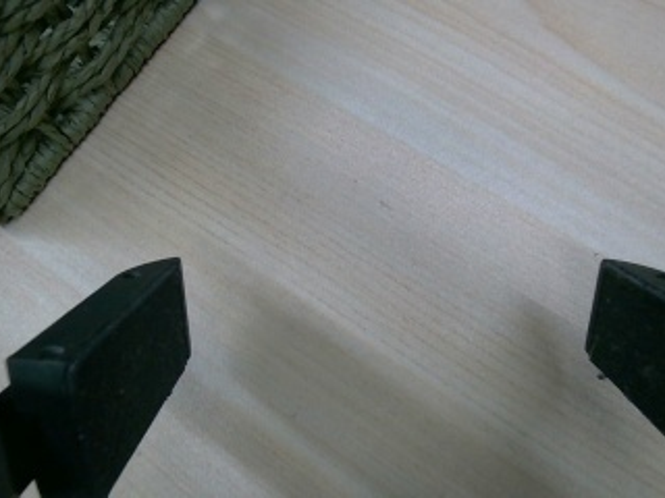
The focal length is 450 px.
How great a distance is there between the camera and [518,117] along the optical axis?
4.99 inches

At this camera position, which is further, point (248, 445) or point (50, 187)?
point (50, 187)

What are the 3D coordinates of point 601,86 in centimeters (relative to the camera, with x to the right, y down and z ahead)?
(7.8, -4.7, 12.6)

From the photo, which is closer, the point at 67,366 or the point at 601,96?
the point at 67,366

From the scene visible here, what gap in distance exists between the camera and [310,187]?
0.128 metres

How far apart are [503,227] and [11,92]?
12.7 centimetres

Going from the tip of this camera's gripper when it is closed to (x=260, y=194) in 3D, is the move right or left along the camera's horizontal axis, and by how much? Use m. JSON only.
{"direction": "left", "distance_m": 0.033}

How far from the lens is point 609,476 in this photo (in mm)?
103

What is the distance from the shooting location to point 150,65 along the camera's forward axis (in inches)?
5.59

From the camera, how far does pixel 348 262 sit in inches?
4.80

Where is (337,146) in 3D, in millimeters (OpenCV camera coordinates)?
(2, -30, 130)

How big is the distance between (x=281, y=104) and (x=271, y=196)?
29 millimetres

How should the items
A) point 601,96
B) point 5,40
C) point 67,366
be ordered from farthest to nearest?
point 601,96 > point 5,40 > point 67,366

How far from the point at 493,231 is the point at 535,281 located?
1.7 centimetres

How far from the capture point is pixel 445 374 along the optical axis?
113mm

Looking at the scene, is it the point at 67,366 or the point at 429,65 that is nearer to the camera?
the point at 67,366

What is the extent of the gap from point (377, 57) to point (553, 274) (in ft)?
0.266

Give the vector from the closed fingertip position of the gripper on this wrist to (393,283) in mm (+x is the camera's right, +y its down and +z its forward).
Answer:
(3, 3, 7)

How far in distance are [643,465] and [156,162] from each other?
5.89 inches

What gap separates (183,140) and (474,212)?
0.284 ft

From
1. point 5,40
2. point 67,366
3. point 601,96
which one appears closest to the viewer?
point 67,366

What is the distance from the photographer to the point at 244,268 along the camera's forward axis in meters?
0.124

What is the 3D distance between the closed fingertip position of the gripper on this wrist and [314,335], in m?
0.024

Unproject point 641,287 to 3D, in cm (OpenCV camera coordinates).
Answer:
(5.3, 0.7, 7.5)

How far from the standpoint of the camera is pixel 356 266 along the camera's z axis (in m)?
0.121

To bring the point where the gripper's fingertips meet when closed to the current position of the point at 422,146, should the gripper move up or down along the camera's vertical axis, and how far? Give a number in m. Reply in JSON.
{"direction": "up", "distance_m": 0.036}

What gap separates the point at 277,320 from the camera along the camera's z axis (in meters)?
0.120
